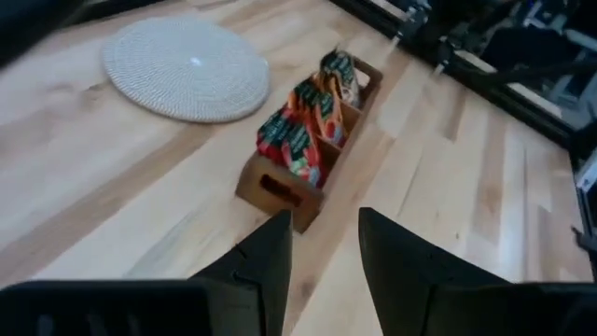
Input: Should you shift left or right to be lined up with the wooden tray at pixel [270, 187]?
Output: left
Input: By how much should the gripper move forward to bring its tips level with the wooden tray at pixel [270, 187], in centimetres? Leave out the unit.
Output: 15.9
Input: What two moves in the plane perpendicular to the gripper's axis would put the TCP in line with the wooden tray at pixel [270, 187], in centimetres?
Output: left by 3.8, down by 5.3
